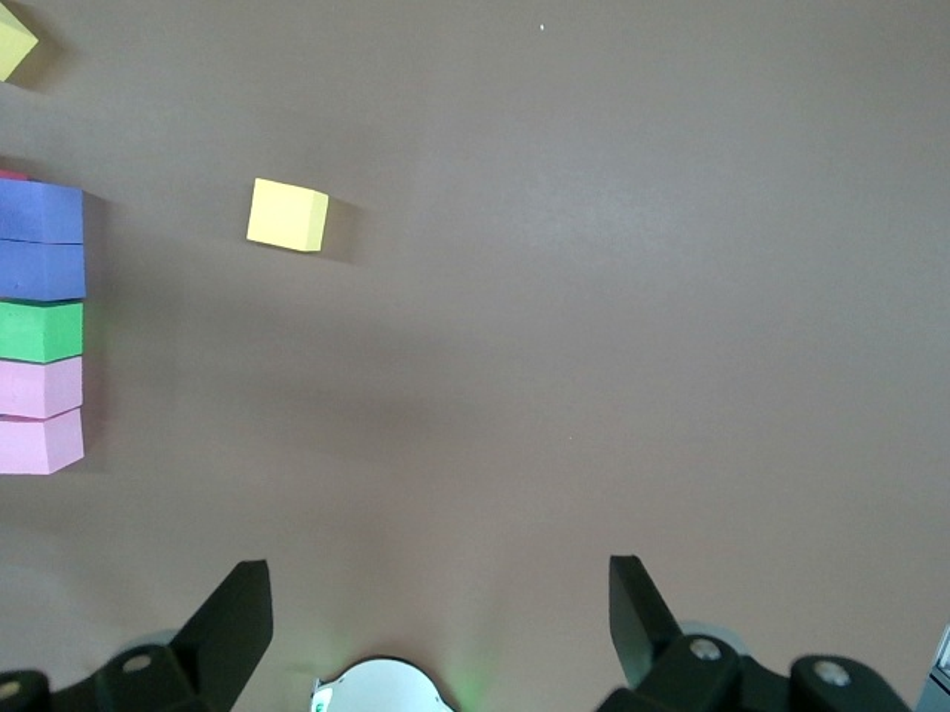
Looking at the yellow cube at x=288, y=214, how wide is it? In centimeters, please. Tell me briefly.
The yellow cube at x=288, y=214 is roughly 7.4 cm across.
